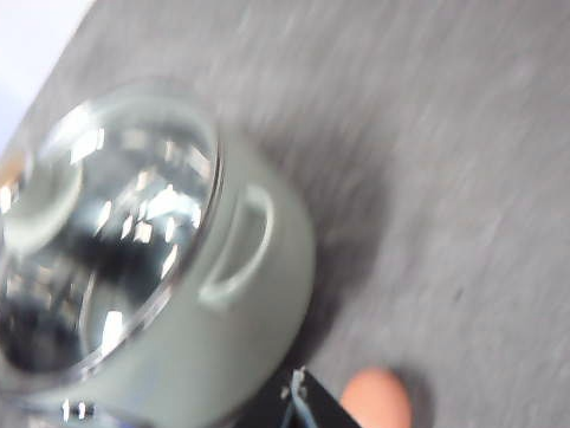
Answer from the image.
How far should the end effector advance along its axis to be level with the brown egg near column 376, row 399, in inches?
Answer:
6.0 in
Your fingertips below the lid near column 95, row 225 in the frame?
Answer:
Yes
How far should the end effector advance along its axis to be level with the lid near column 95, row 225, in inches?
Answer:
12.7 in
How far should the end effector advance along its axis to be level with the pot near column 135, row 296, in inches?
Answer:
12.7 in
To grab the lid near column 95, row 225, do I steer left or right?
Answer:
Left
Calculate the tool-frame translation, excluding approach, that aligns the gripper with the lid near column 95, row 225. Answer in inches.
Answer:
Left by 6.6 in, down by 1.8 in
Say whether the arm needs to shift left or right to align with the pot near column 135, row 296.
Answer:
Left
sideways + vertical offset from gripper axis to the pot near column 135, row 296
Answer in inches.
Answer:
Left by 5.6 in, down by 4.4 in
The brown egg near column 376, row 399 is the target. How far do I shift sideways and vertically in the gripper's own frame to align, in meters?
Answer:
Right by 0.048 m, down by 0.106 m
